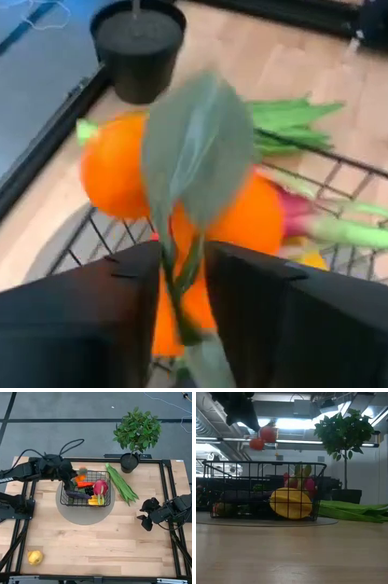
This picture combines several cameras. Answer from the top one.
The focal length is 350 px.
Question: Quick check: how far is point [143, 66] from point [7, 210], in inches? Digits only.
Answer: 10.2

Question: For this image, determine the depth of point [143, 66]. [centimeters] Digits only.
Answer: 44.8

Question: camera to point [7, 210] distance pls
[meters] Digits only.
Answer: 0.426

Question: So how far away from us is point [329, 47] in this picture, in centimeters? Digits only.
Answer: 63.1

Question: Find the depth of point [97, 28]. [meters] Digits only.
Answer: 0.477

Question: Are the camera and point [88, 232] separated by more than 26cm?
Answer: yes

